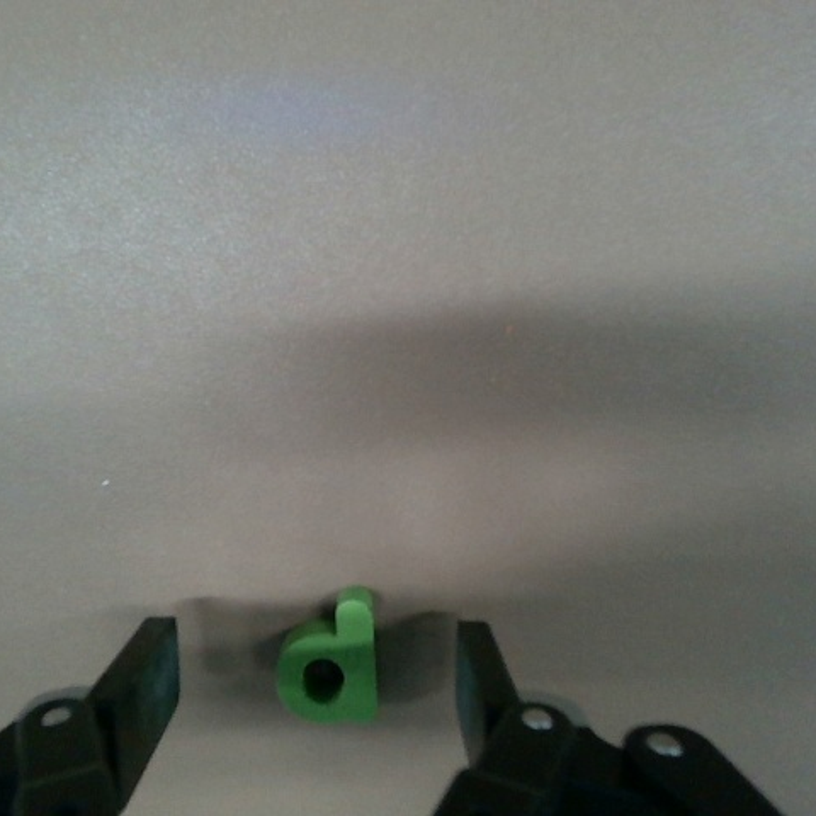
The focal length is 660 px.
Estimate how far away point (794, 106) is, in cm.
13.4
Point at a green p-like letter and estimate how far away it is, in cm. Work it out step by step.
Position in the image: (328, 658)
Endpoints: (279, 657), (375, 653)
Apparent span = sqrt((375 - 279)^2 + (657 - 653)^2) = 96 px
Physical span: about 2.3 cm
Distance = focal length * physical span / apparent span = 660 * 2.3 / 96 = 15.8 cm
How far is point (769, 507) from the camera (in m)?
0.149
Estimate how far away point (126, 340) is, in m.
0.152
